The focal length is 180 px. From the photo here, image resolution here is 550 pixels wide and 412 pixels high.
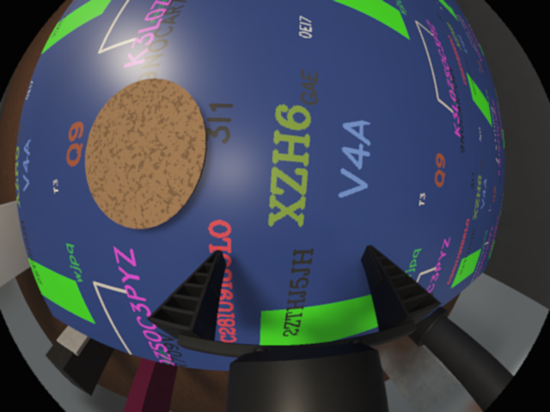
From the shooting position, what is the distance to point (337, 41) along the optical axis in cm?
9.9

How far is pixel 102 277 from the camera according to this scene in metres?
0.101

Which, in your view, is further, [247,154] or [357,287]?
[357,287]

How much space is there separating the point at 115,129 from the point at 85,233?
0.091 m

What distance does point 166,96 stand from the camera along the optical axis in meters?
0.086

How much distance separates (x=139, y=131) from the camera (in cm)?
8.7

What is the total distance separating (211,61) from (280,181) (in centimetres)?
9.6

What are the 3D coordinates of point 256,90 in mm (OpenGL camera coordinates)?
(-12, 73, -100)

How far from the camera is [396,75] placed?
113 mm

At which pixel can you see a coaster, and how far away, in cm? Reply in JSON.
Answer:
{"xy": [146, 153], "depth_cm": 9.1}

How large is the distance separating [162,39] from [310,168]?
0.153 meters

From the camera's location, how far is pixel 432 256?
0.163 metres

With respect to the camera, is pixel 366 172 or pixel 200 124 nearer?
pixel 200 124

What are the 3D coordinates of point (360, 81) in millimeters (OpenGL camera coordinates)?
(67, 98, -109)

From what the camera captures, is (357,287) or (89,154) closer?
(89,154)

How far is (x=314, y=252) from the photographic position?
12.7 cm

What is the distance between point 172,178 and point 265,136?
0.207ft

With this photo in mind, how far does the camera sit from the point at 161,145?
0.303 ft
